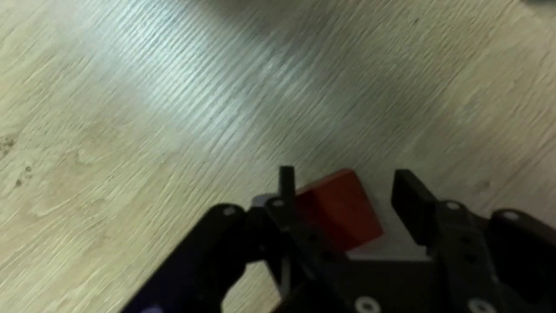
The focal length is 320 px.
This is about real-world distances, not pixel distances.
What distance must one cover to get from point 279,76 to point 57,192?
0.177 meters

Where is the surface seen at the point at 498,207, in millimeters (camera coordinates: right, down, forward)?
(144, 33, 210)

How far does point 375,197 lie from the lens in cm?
21.4

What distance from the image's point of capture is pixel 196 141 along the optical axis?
0.221 meters

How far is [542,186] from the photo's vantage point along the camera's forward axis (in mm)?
209

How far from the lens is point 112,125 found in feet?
0.738

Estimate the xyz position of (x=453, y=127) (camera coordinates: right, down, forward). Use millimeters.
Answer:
(114, -20, 212)

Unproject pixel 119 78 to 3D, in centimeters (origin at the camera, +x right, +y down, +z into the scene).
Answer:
(-11.4, -5.6, 22.5)

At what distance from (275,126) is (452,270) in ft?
0.502

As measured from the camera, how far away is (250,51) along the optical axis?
0.219m

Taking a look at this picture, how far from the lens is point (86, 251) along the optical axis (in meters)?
0.226

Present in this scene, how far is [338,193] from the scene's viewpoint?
19.3cm

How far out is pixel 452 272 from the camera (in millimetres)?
81

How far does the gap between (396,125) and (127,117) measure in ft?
0.609

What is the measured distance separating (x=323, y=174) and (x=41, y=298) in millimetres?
220

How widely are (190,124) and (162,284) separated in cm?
15.3

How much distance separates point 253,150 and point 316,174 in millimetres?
46

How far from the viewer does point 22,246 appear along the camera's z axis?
0.751 feet
